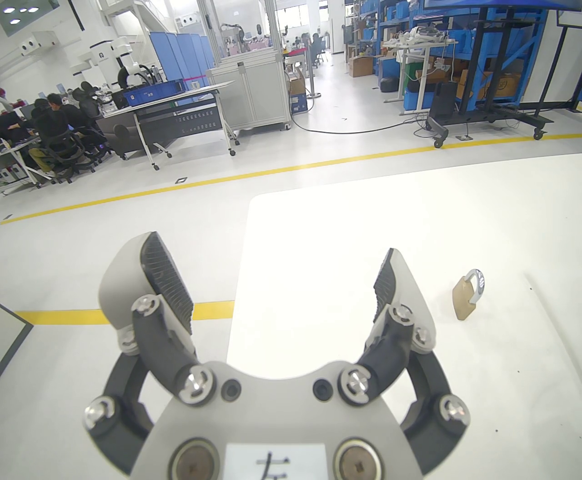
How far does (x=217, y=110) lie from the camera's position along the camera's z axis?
249.6 centimetres

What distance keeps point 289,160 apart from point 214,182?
0.815m

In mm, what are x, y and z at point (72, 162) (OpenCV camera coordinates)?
(-3310, -1229, 3206)

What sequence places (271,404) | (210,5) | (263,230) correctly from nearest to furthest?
(271,404)
(263,230)
(210,5)

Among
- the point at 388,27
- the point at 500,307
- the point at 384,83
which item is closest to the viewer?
the point at 500,307

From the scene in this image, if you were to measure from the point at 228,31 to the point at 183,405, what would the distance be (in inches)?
158.07

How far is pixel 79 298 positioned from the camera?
136.0 centimetres

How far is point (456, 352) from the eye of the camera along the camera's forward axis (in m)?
0.237

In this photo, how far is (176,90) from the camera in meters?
2.215

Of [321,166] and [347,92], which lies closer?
[321,166]

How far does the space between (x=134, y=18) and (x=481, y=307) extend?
5.364 m

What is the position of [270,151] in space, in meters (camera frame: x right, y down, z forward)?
(-0.143, -1.040, 2.528)

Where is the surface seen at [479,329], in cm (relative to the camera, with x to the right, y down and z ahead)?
(23.7, 10.8, 24.7)

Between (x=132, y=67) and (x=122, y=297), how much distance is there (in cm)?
395.0

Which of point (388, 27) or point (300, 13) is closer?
point (388, 27)

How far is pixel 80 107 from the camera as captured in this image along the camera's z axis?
3.017 metres

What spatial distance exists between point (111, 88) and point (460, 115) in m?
4.325

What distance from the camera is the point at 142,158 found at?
3132 millimetres

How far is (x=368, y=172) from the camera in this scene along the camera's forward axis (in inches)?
74.66

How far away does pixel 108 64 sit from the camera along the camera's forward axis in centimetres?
269.3

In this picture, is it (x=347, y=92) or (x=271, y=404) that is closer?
(x=271, y=404)

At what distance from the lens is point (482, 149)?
1.844 m

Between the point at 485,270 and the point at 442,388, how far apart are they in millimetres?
329
